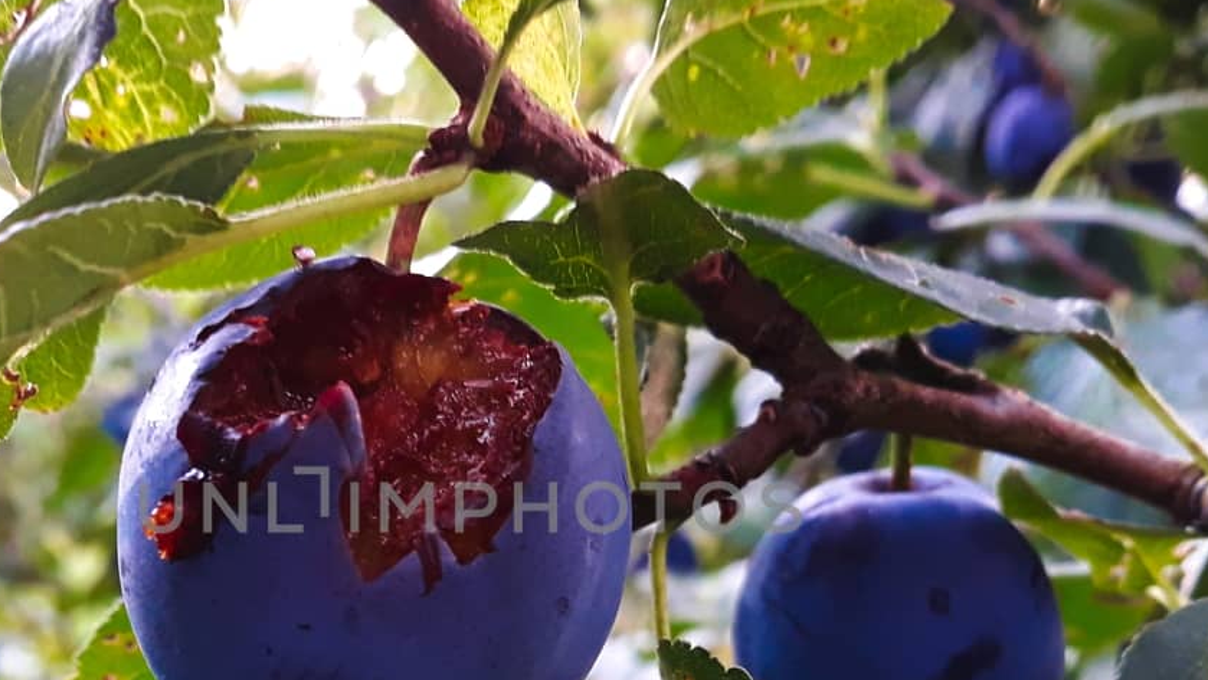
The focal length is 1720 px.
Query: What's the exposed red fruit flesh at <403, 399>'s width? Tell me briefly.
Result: Looks like 1.0in.
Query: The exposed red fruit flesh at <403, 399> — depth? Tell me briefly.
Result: That's 4.6in.
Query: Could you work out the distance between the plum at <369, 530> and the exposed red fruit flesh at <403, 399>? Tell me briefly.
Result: That's roughly 0.5in.
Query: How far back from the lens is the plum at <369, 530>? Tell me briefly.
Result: It's about 4.3in away.
